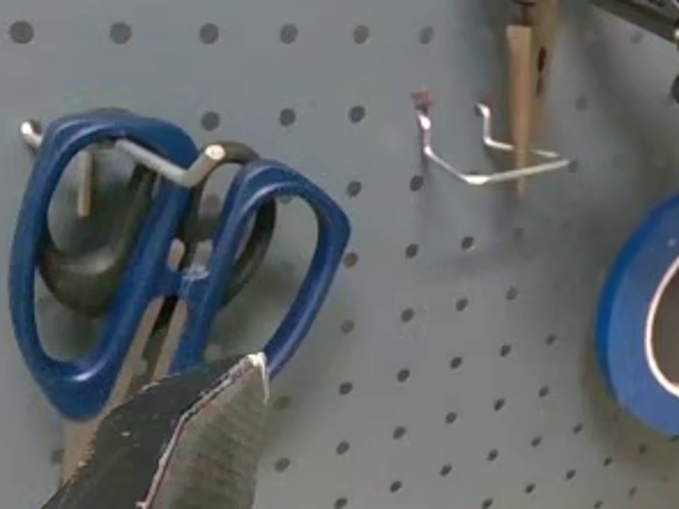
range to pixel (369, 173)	297 millimeters.
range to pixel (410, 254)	318 millimeters.
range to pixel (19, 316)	238 millimeters.
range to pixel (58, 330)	254 millimeters.
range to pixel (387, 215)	306 millimeters.
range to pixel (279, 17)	267 millimeters.
